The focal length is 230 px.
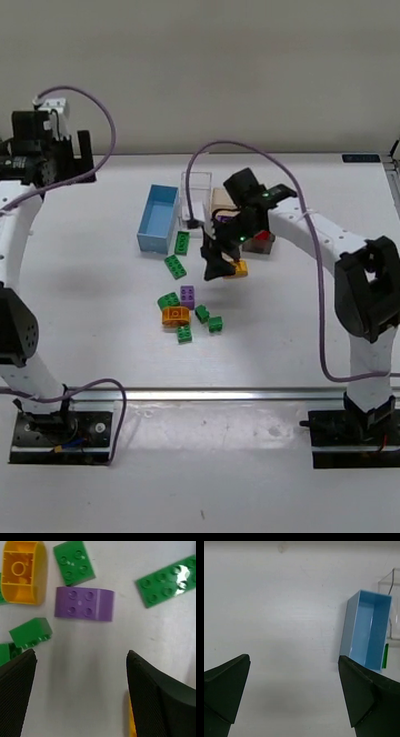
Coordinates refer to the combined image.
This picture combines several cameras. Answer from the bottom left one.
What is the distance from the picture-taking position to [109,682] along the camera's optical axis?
0.25 metres

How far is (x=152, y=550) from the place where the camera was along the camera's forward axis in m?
0.23

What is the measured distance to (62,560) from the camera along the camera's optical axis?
223 millimetres

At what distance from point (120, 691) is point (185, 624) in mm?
99

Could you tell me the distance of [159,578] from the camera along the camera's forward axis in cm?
22.6

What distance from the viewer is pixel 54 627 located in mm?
248

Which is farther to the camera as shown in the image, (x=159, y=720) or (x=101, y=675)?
(x=101, y=675)

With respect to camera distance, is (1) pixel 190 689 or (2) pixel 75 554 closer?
(1) pixel 190 689

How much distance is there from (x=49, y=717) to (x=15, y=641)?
3.86 inches

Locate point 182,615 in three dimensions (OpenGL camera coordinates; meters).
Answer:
(0.088, 0.024, -0.236)

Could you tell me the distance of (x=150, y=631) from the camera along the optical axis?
0.788ft

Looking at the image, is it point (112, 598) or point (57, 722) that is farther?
point (57, 722)

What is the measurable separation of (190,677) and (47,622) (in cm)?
16.3

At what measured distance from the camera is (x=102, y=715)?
0.825 ft

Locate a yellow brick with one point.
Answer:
(131, 730)

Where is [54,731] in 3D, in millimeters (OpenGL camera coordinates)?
(-49, -105, -257)

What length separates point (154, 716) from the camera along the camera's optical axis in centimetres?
8.8

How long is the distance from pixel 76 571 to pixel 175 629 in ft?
0.39
